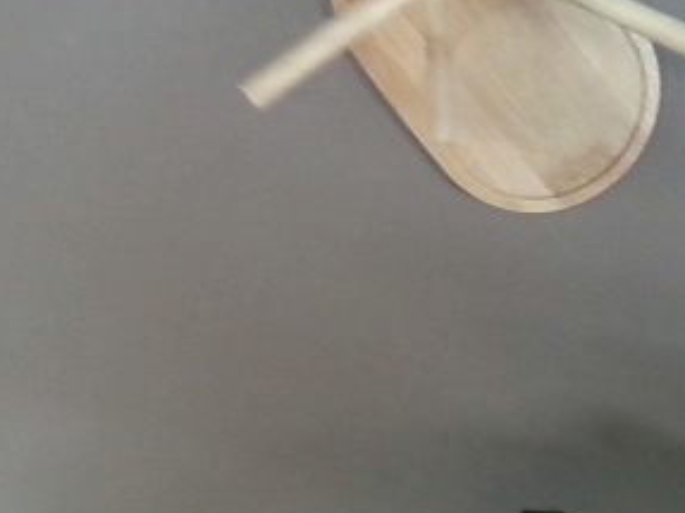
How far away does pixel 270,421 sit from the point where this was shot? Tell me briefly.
Pixel 270,421 lies at roughly 61.0 cm from the camera.
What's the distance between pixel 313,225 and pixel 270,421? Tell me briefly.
Measured in 3D, the distance from pixel 313,225 to pixel 270,421 is 13.7 cm.
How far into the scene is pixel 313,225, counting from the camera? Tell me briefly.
From where the picture was taken, pixel 313,225 is about 56.9 cm away.
